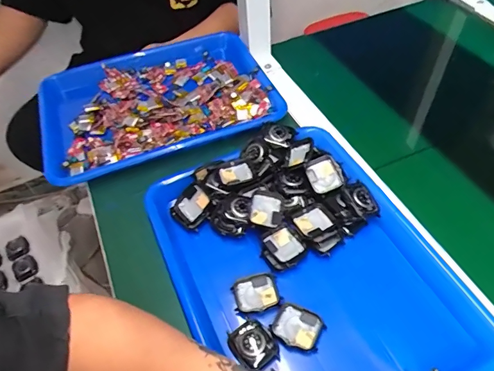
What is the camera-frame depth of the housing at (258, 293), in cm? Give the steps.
Edge pixels: (235, 300), (277, 288)
Real size parallel to the image plane ≈ 4.5 cm
Size in pixels = sqrt((277 - 235)^2 + (300 - 288)^2) = 44 px
Focal length ≈ 390 px
Distance from the camera = focal length * real size / size in pixels = 390 * 4.5 / 44 = 39.9 cm
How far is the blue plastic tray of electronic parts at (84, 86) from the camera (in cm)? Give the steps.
Edge pixels: (43, 170), (281, 95)
Real size parallel to the image plane ≈ 38.7 cm
Size in pixels = sqrt((281 - 43)^2 + (170 - 95)^2) = 250 px
Distance from the camera = focal length * real size / size in pixels = 390 * 38.7 / 250 = 60.4 cm
